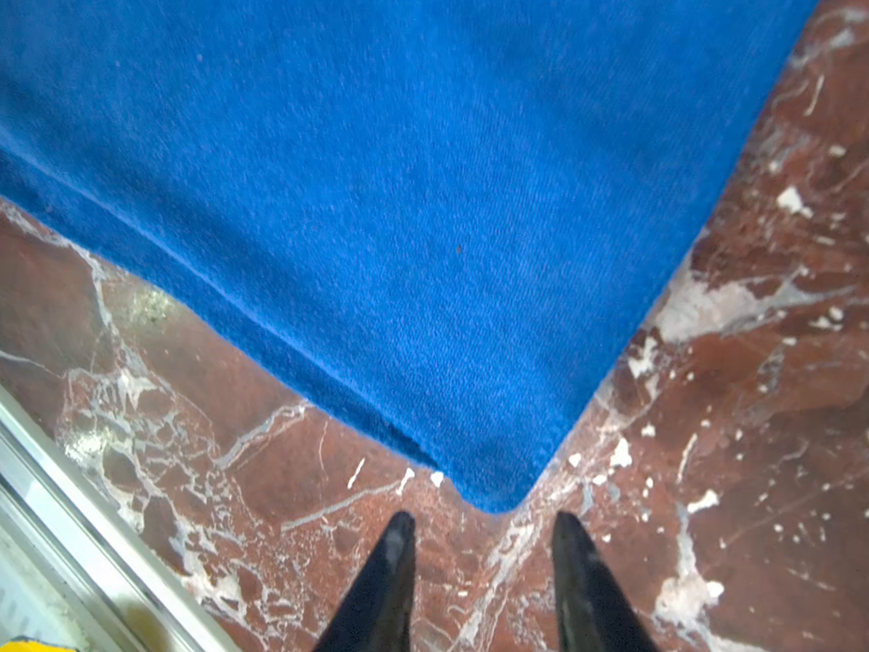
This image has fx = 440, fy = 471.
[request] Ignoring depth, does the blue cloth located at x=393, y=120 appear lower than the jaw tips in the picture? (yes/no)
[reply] no
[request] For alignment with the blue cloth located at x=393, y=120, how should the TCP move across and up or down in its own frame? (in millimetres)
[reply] 25 millimetres left, 68 millimetres up
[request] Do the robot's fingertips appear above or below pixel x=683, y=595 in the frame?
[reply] above
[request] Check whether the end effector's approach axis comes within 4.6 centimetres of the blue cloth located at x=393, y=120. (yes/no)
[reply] no
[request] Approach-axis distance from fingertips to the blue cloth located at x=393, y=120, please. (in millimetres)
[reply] roughly 85 millimetres
